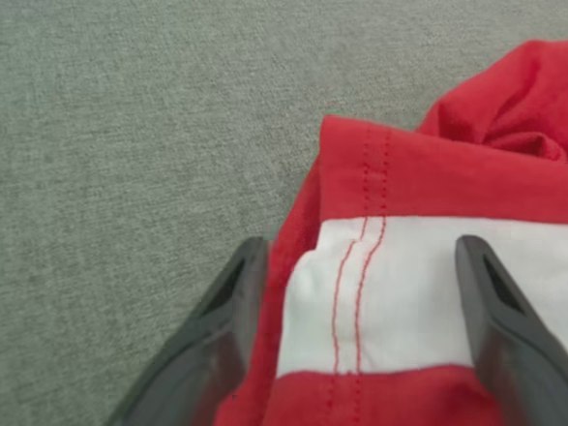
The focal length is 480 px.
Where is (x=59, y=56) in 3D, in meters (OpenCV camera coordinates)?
(-0.075, -0.053, 0.169)

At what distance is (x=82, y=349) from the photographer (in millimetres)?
115

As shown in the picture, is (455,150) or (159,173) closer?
(455,150)

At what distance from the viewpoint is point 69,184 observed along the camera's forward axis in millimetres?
139

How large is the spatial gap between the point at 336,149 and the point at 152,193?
55mm

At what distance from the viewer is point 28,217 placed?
132mm

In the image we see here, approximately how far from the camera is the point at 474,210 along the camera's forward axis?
0.363 feet

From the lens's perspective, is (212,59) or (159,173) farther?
(212,59)

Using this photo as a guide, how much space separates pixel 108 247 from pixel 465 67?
0.160 m

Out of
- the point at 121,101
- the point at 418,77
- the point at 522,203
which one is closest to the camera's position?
the point at 522,203

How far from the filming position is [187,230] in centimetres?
13.5

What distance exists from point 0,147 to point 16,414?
75mm

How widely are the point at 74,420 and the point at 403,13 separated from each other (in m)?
0.206

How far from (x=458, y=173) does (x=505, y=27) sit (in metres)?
0.160

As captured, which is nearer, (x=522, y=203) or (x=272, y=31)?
(x=522, y=203)

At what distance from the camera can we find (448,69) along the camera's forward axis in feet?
0.640

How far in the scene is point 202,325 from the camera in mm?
84

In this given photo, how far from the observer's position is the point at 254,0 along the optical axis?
208 mm

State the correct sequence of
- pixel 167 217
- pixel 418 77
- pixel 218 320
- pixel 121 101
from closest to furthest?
pixel 218 320 → pixel 167 217 → pixel 121 101 → pixel 418 77

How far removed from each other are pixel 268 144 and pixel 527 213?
8.3 cm

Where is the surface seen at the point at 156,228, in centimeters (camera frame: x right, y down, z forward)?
(-3.4, 0.4, 13.4)

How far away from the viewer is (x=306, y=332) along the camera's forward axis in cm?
10.3

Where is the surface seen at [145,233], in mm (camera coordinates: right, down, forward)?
(-36, 5, 133)
